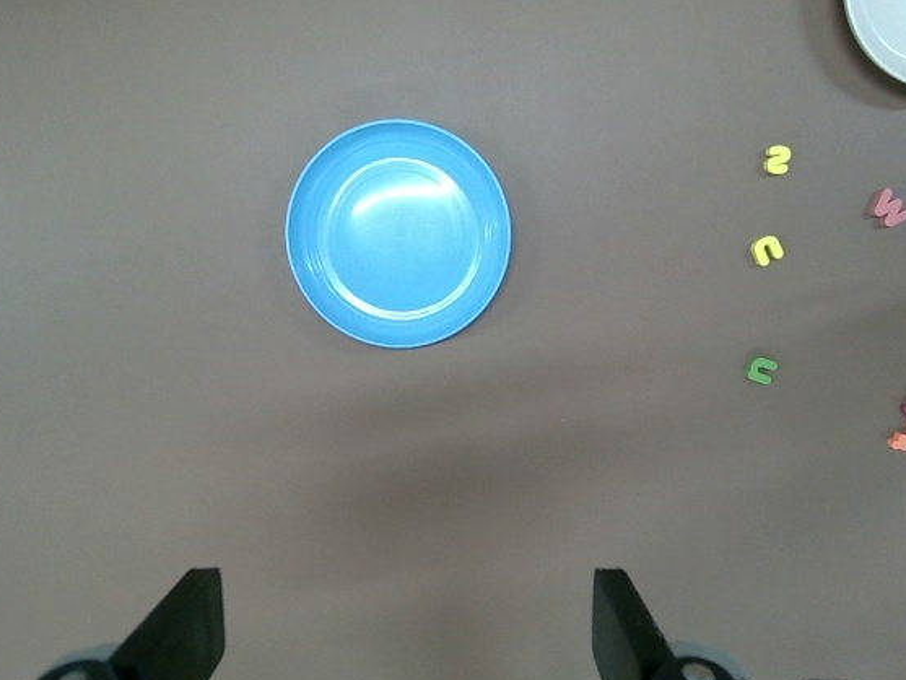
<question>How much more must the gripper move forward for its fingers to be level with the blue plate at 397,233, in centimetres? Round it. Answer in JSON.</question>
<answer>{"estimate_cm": 42}</answer>
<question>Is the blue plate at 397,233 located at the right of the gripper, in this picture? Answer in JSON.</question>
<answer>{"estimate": false}</answer>
